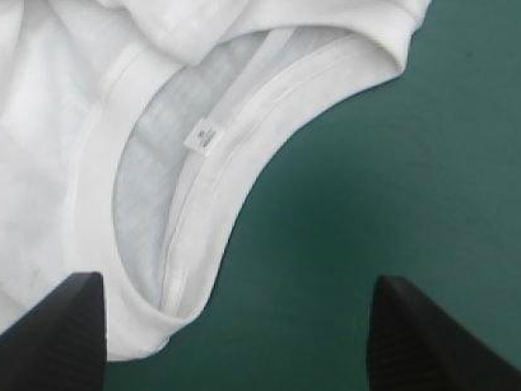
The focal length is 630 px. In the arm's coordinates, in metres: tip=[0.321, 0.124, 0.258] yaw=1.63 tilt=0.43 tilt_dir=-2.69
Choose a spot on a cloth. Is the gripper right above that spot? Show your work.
Cloth: pixel (120, 49)
Where the gripper would land: (296, 237)
Gap right in the image ~ -0.083 m
Gap up in the image ~ 0.086 m
Image right, in the arm's axes = (cos(yaw), sin(yaw)) = (cos(1.63), sin(1.63)) = (-0.059, 0.998)
Image up, in the arm's axes = (-sin(yaw), cos(yaw)) = (-0.998, -0.059)
Move = gap right * image right + gap up * image up = -0.083 * (-0.059, 0.998) + 0.086 * (-0.998, -0.059) = (-0.081, -0.088) m
Target = tip + move = (0.321, 0.124) + (-0.081, -0.088) = (0.240, 0.036) m
Distance to move = sqrt((-0.081)**2 + (-0.088)**2) = 0.120 m
Lined up (within 0.02 m)? 0.120 >= 0.02, so no
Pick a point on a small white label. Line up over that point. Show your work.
Small white label: pixel (208, 131)
Where the gripper would land: (296, 237)
Gap right in the image ~ -0.041 m
Gap up in the image ~ 0.049 m
Image right, in the arm's axes = (cos(yaw), sin(yaw)) = (cos(1.63), sin(1.63)) = (-0.059, 0.998)
Image up, in the arm's axes = (-sin(yaw), cos(yaw)) = (-0.998, -0.059)
Move = gap right * image right + gap up * image up = -0.041 * (-0.059, 0.998) + 0.049 * (-0.998, -0.059) = (-0.046, -0.044) m
Target = tip + move = (0.321, 0.124) + (-0.046, -0.044) = (0.275, 0.080) m
Distance to move = sqrt((-0.046)**2 + (-0.044)**2) = 0.064 m
Lined up to begin with (within 0.02 m)? 0.064 >= 0.02, so no
